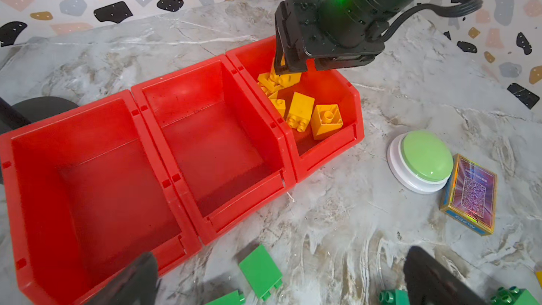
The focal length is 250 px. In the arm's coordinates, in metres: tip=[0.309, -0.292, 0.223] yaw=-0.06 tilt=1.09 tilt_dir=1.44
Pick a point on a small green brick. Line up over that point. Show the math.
Small green brick: pixel (228, 304)
Spot straight below the gripper: (251, 299)
Gap right in the image ≈ -0.023 m
Gap up in the image ≈ -0.005 m
Image right, in the arm's axes = (cos(yaw), sin(yaw)) = (cos(-0.06), sin(-0.06)) = (0.998, -0.060)
Image up, in the arm's axes = (-sin(yaw), cos(yaw)) = (0.060, 0.998)
Move = gap right × image right + gap up × image up = -0.023 × (0.998, -0.060) + (-0.005) × (0.060, 0.998) = (-0.023, -0.004) m
Target = tip + move = (0.309, -0.292) + (-0.023, -0.004) = (0.286, -0.296) m
Distance to move = √((-0.023)² + (-0.004)²) = 0.023 m
Lined up already (within 0.02 m)? 0.023 ≥ 0.02, so no
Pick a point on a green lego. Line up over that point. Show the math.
Green lego: pixel (258, 267)
Spot straight below the gripper: (251, 299)
Gap right in the image ≈ 0.005 m
Gap up in the image ≈ 0.026 m
Image right, in the arm's axes = (cos(yaw), sin(yaw)) = (cos(-0.06), sin(-0.06)) = (0.998, -0.060)
Image up, in the arm's axes = (-sin(yaw), cos(yaw)) = (0.060, 0.998)
Move = gap right × image right + gap up × image up = 0.005 × (0.998, -0.060) + 0.026 × (0.060, 0.998) = (0.007, 0.026) m
Target = tip + move = (0.309, -0.292) + (0.007, 0.026) = (0.316, -0.266) m
Distance to move = √(0.007² + 0.026²) = 0.027 m
Lined up already (within 0.02 m)? 0.027 ≥ 0.02, so no
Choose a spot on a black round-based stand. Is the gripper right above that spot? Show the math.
Black round-based stand: pixel (39, 108)
Spot straight below the gripper: (251, 299)
Gap right in the image ≈ -0.287 m
Gap up in the image ≈ 0.195 m
Image right, in the arm's axes = (cos(yaw), sin(yaw)) = (cos(-0.06), sin(-0.06)) = (0.998, -0.060)
Image up, in the arm's axes = (-sin(yaw), cos(yaw)) = (0.060, 0.998)
Move = gap right × image right + gap up × image up = -0.287 × (0.998, -0.060) + 0.195 × (0.060, 0.998) = (-0.275, 0.212) m
Target = tip + move = (0.309, -0.292) + (-0.275, 0.212) = (0.034, -0.080) m
Distance to move = √((-0.275)² + 0.212²) = 0.347 m
Lined up (within 0.02 m)? 0.347 ≥ 0.02, so no
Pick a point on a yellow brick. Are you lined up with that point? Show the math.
Yellow brick: pixel (327, 122)
Spot straight below the gripper: (251, 299)
Gap right in the image ≈ 0.093 m
Gap up in the image ≈ 0.189 m
Image right, in the arm's axes = (cos(yaw), sin(yaw)) = (cos(-0.06), sin(-0.06)) = (0.998, -0.060)
Image up, in the arm's axes = (-sin(yaw), cos(yaw)) = (0.060, 0.998)
Move = gap right × image right + gap up × image up = 0.093 × (0.998, -0.060) + 0.189 × (0.060, 0.998) = (0.104, 0.183) m
Target = tip + move = (0.309, -0.292) + (0.104, 0.183) = (0.413, -0.109) m
Distance to move = √(0.104² + 0.183²) = 0.210 m
Lined up (within 0.02 m)? 0.210 ≥ 0.02, so no
